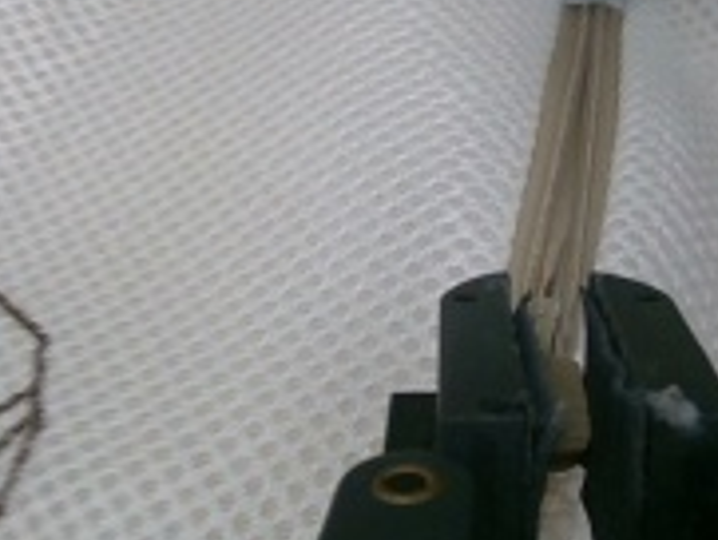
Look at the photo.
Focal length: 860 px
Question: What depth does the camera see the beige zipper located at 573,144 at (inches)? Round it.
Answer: 6 inches

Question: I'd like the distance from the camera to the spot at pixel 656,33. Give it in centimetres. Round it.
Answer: 17 centimetres

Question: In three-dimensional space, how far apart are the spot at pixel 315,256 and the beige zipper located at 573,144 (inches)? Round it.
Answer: 2 inches

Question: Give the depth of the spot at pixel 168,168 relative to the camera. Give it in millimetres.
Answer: 176 millimetres

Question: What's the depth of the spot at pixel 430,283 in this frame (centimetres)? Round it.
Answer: 16 centimetres

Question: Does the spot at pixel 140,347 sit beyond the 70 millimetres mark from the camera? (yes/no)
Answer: yes

